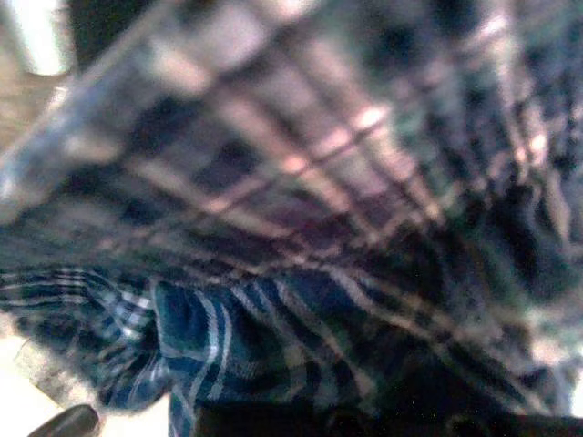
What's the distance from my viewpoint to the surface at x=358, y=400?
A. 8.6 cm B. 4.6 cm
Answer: A.
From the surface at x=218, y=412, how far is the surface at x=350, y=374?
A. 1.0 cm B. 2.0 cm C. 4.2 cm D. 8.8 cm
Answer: C.
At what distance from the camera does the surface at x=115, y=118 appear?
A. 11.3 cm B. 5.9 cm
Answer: A.
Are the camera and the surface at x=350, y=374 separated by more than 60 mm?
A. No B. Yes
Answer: B.
